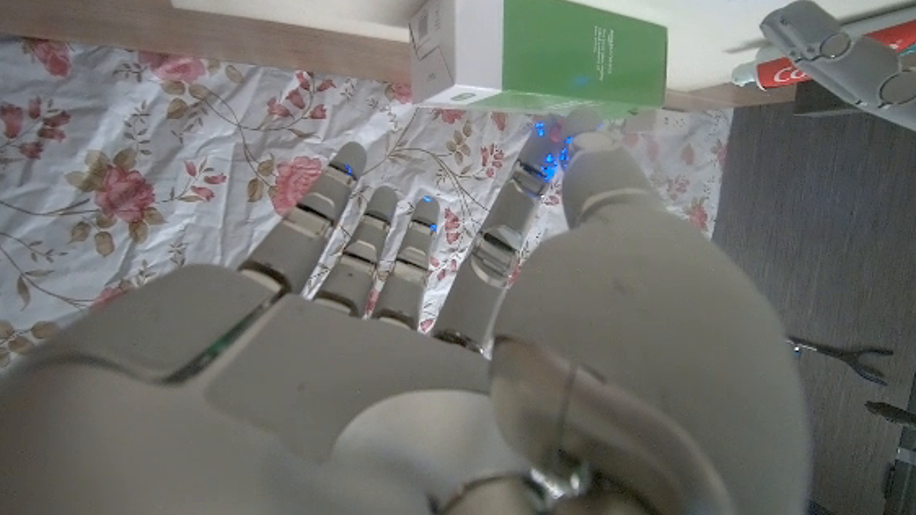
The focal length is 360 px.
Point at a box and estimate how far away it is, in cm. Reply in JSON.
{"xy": [546, 49], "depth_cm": 24.8}
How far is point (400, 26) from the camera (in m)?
0.293
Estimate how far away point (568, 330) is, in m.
0.053
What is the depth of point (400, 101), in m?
0.574
